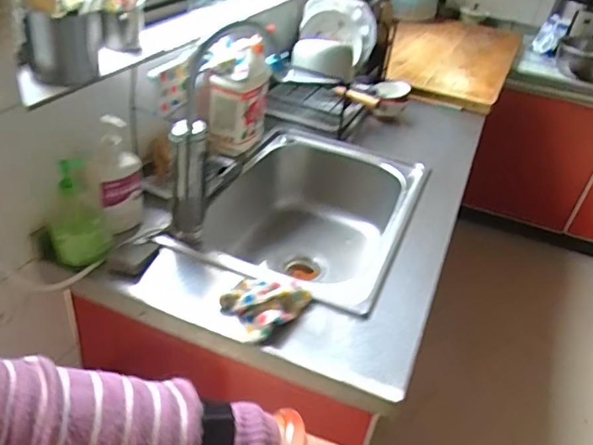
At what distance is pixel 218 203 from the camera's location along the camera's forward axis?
0.94 meters

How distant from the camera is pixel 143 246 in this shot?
82.8cm

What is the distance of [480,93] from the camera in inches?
53.83

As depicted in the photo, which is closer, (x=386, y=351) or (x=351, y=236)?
(x=386, y=351)

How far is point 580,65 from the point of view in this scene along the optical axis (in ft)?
5.01

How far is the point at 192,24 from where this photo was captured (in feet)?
3.68

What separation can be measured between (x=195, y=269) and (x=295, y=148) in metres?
0.45

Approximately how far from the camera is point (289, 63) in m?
1.12

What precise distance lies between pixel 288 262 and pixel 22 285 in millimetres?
545

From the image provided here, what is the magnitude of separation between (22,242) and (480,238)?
158.4 centimetres

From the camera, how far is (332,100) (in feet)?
3.90

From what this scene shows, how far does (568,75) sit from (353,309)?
1.20m

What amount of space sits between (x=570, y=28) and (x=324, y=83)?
0.95 meters

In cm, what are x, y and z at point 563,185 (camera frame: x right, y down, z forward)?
(91.2, -12.5, 173.8)

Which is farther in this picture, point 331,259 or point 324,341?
point 331,259

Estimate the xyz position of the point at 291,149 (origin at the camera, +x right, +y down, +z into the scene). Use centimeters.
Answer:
(-1.1, -16.7, 115.9)

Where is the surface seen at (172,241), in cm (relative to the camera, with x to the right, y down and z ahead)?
(-20.7, 3.1, 85.0)

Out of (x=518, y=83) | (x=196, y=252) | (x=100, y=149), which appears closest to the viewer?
(x=100, y=149)

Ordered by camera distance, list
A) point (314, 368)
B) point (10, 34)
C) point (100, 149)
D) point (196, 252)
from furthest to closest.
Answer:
point (196, 252)
point (100, 149)
point (314, 368)
point (10, 34)

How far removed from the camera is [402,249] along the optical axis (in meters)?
0.88

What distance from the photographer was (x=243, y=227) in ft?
3.58

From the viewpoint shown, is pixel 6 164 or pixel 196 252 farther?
pixel 196 252

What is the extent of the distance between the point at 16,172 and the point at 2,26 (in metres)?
0.21
